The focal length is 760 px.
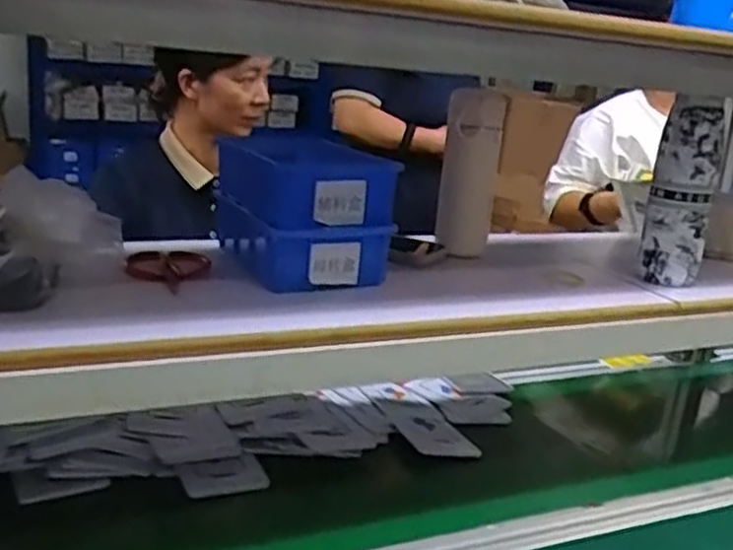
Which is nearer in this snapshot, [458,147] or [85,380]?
[85,380]

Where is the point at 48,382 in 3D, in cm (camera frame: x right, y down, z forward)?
(-22.2, 7.5, 52.8)

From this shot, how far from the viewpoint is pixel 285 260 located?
0.684 m

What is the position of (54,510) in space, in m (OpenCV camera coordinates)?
(-0.298, 0.224, 0.722)

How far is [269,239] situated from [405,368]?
16.75 inches

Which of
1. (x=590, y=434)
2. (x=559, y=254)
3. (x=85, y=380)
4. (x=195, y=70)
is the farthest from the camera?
(x=590, y=434)

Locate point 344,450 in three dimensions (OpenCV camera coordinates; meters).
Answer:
(-0.025, 0.199, 0.857)

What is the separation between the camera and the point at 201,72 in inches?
44.84

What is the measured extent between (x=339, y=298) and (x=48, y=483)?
0.337 meters

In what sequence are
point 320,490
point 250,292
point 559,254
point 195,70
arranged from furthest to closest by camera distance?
point 195,70, point 559,254, point 320,490, point 250,292

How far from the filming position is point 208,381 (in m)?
0.600

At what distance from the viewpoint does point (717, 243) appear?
94.3 centimetres

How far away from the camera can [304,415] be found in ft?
2.924

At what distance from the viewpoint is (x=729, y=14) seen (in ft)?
3.290

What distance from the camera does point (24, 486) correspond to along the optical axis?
2.397 feet

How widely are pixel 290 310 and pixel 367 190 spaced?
0.136 m

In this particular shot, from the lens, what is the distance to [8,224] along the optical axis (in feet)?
2.004

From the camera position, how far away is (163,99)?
4.181 ft

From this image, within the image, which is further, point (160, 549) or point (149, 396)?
point (160, 549)

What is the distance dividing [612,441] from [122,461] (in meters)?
1.048

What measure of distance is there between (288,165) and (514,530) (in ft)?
1.408

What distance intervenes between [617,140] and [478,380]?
2.283 feet
